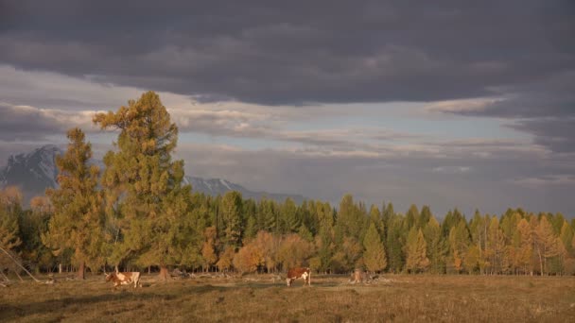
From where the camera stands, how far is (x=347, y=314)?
74.7 ft

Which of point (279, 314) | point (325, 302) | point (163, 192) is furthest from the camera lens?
point (163, 192)

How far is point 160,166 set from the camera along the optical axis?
45250 mm

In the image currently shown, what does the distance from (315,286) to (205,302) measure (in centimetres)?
1607

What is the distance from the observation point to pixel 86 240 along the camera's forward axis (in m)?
50.9

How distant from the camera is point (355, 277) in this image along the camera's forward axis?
163 feet

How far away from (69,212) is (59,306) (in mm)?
27392

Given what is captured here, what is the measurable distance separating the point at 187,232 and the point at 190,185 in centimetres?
485

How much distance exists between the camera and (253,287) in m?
40.4

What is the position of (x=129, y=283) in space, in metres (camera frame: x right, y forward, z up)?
(-11.93, 39.59, -9.22)

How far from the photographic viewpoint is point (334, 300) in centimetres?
2809

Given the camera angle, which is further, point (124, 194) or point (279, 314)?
point (124, 194)

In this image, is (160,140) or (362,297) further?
(160,140)

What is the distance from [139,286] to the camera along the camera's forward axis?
126ft

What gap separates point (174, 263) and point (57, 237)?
45.1 feet

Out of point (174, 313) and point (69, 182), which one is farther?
point (69, 182)

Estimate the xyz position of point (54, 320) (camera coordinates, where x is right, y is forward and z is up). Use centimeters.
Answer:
(-962, 2169, -657)

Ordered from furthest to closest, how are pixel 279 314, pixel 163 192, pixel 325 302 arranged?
1. pixel 163 192
2. pixel 325 302
3. pixel 279 314

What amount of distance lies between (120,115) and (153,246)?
11.6 meters

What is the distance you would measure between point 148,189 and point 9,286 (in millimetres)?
12395

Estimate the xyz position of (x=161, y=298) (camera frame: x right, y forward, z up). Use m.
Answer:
(-6.97, 29.00, -7.59)

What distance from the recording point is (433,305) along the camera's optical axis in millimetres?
26484

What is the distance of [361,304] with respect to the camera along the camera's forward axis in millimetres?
26594
